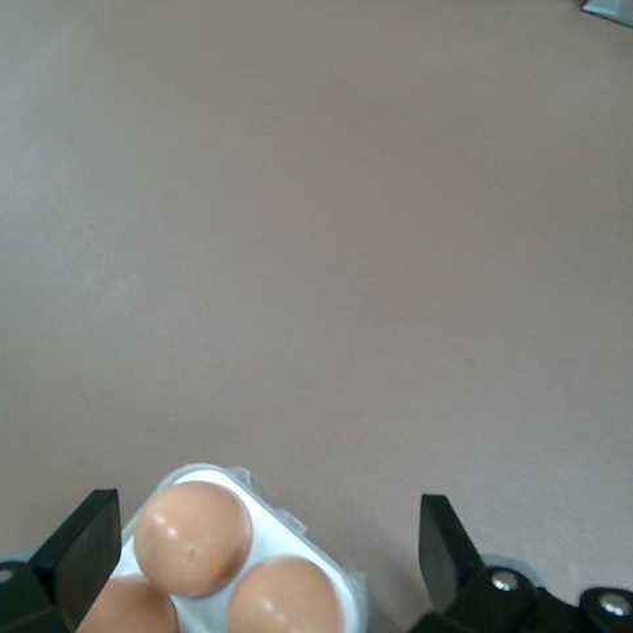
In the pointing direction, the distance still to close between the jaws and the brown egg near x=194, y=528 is 24 mm.
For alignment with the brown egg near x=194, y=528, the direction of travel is left.
